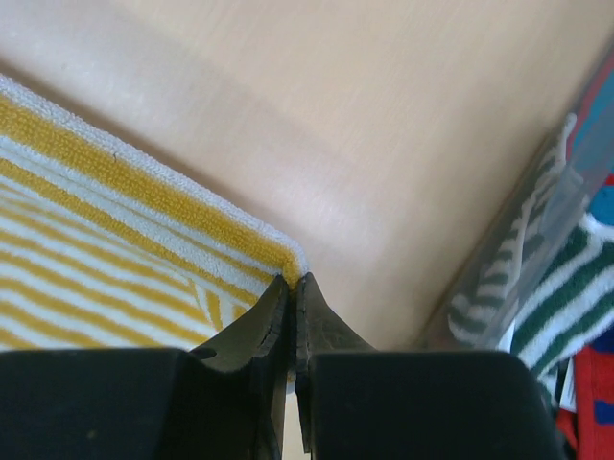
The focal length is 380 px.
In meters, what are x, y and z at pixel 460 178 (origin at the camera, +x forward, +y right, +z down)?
(0.280, 0.114, -0.041)

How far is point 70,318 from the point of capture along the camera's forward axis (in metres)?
0.22

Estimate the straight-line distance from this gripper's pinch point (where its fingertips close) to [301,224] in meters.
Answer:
0.11

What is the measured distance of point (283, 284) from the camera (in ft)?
0.41

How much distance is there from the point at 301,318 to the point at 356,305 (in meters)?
0.18

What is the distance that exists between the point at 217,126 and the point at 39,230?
0.388 ft

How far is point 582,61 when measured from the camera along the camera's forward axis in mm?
290

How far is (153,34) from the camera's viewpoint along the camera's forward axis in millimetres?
217

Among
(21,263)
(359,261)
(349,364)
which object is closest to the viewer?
(349,364)

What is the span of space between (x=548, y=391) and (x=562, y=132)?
0.17 m

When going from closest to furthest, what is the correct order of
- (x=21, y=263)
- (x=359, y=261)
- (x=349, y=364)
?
1. (x=349, y=364)
2. (x=21, y=263)
3. (x=359, y=261)

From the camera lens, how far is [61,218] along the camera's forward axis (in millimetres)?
208

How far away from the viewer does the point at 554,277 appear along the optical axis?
21.0cm

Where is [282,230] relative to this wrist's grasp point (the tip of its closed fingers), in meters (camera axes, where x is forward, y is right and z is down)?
(0.105, -0.012, -0.021)

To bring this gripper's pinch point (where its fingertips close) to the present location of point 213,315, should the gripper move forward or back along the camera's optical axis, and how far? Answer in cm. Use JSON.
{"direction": "forward", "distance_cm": 7.6}

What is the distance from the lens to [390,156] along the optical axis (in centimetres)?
26.4

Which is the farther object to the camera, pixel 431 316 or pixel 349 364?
pixel 431 316

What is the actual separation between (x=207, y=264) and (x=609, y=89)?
286 mm

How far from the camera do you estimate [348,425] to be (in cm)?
2.8

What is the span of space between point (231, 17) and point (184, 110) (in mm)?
64

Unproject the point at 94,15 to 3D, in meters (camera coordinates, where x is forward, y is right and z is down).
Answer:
(0.209, -0.120, -0.123)

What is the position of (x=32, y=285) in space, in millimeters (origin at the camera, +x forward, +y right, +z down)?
(215, -160, 30)

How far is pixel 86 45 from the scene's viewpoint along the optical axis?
210 mm

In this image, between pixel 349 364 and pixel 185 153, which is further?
pixel 185 153

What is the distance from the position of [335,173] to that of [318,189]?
16 mm

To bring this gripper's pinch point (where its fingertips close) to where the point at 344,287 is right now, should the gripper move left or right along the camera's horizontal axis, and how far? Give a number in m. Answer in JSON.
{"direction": "right", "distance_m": 0.032}
